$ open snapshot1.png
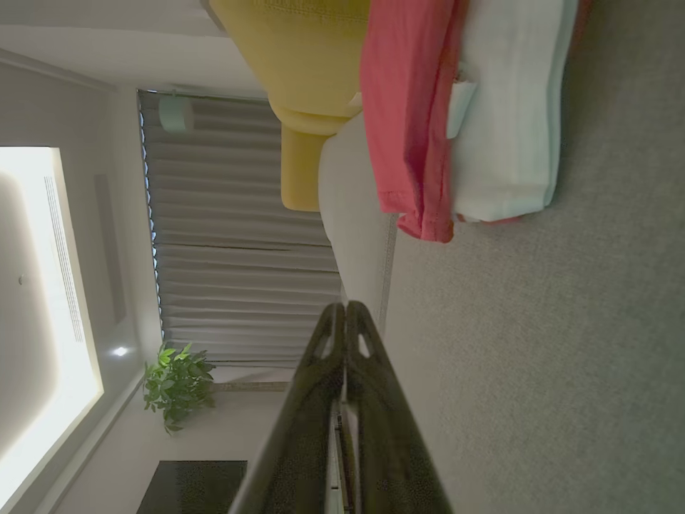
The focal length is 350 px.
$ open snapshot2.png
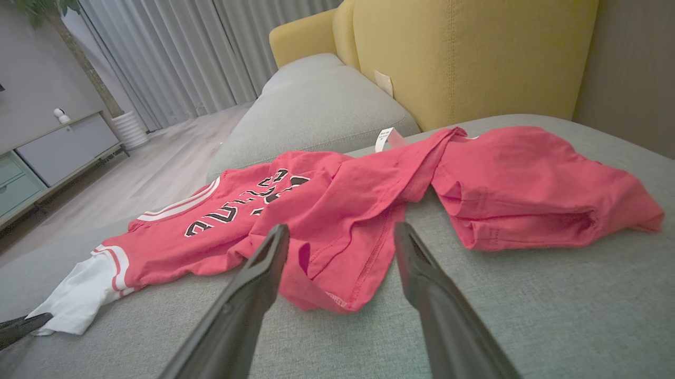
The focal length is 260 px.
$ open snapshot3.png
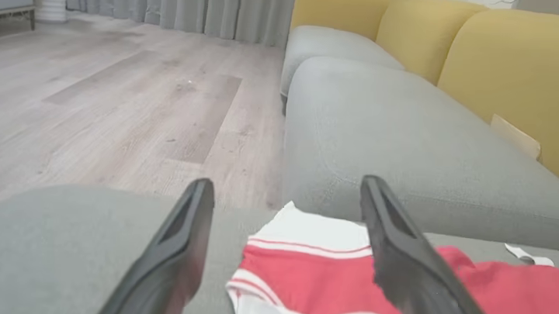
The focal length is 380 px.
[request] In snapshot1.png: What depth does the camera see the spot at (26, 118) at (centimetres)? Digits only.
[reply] 241
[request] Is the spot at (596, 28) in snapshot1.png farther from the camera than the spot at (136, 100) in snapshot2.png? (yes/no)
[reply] no
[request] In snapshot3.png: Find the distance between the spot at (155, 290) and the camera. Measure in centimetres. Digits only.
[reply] 7
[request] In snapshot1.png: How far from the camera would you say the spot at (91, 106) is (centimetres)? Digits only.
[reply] 316
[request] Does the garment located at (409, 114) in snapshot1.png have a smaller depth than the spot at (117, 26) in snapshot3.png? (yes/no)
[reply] yes
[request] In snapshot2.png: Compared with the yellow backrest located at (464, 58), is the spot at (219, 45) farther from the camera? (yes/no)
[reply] yes
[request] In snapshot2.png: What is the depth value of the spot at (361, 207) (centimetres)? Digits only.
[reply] 25
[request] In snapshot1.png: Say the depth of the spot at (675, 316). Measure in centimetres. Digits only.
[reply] 11
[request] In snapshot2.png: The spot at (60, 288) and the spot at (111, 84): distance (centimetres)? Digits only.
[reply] 402
